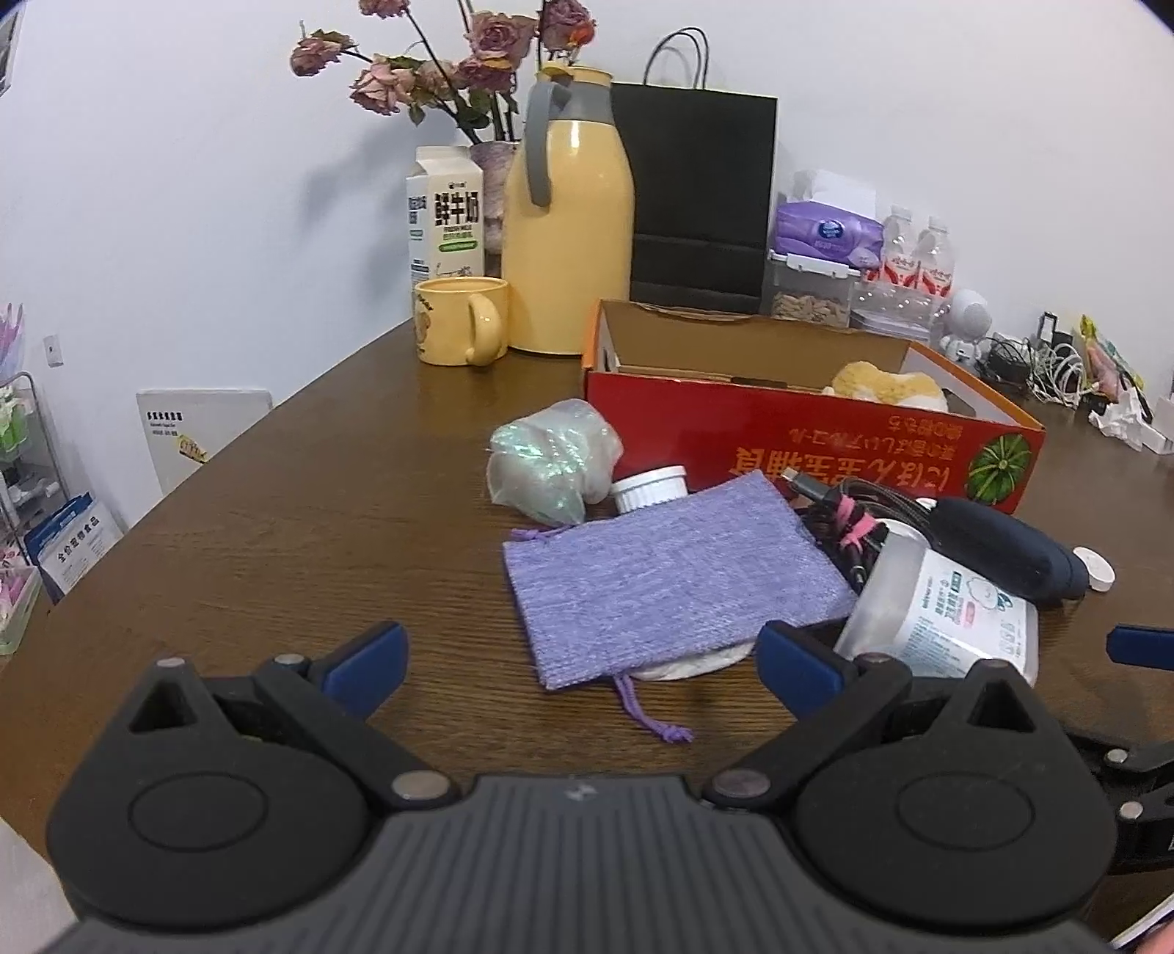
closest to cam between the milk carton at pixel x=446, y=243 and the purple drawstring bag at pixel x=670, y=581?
purple drawstring bag
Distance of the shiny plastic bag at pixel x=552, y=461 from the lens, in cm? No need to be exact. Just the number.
26
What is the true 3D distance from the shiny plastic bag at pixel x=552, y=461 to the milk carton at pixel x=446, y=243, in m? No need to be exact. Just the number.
0.44
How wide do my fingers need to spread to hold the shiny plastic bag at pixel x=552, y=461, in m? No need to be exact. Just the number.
0.06
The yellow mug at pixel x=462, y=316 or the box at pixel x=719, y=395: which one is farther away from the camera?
yellow mug
